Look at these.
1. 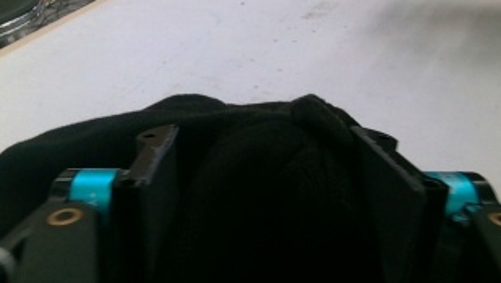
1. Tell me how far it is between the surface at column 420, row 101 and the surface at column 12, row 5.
112.4 centimeters
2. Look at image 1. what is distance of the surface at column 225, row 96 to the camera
30.0 centimeters
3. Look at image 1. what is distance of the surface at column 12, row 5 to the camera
95.9 centimeters
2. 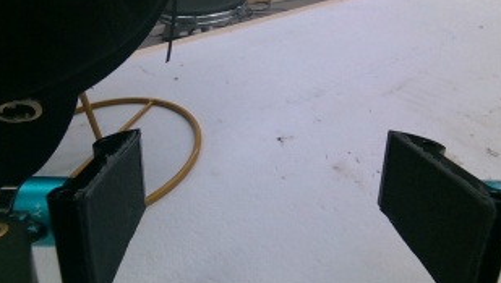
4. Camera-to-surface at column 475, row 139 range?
26.7 centimeters
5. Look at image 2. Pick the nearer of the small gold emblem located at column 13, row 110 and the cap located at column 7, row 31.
the cap
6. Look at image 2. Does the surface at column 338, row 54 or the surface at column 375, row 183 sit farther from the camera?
the surface at column 338, row 54
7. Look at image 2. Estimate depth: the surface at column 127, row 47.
15.5 centimeters
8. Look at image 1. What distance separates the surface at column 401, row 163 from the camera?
8.4 centimeters
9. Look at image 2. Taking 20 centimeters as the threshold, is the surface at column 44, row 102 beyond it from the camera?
no
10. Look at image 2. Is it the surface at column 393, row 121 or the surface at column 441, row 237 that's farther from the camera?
the surface at column 393, row 121
